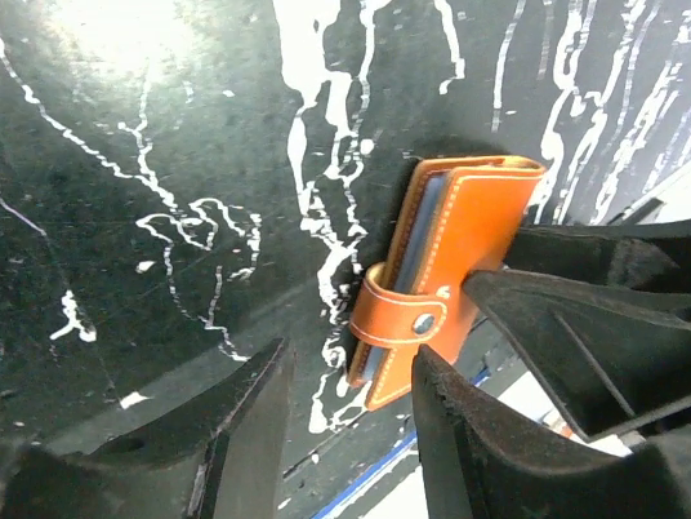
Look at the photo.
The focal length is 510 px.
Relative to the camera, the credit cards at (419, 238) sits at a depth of 17 centimeters.
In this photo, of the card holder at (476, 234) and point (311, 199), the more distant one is the card holder at (476, 234).
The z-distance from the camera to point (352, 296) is 19 centimeters.
